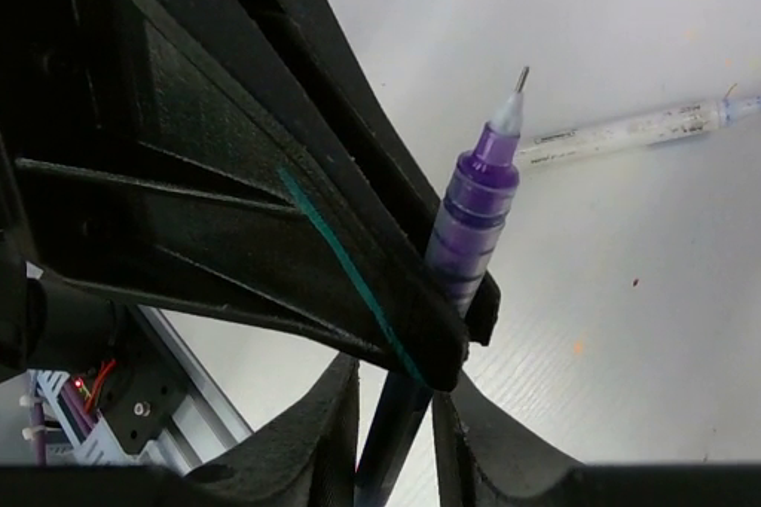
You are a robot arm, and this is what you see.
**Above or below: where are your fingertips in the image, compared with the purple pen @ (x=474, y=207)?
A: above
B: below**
B: below

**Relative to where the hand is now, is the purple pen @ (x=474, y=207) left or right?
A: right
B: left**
A: right

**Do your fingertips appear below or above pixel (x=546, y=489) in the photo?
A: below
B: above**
B: above

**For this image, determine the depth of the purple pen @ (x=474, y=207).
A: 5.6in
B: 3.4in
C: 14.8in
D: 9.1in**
B: 3.4in

